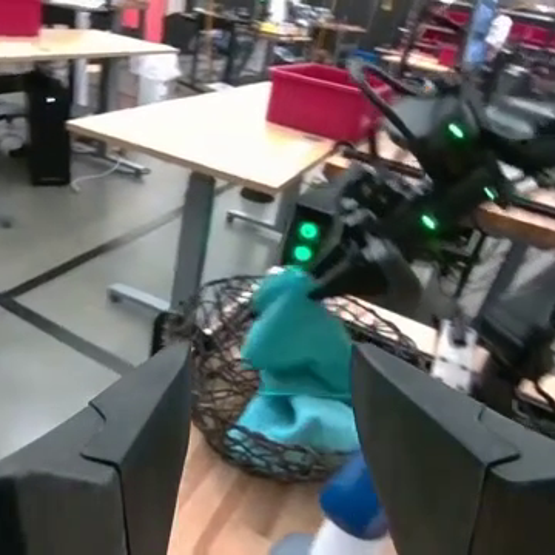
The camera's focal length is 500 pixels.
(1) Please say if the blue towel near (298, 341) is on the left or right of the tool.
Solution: right
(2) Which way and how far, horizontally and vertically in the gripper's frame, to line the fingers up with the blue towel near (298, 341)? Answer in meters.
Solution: 0.061 m to the right; 0.192 m down
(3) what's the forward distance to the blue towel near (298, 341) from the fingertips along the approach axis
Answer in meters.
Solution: 0.396 m
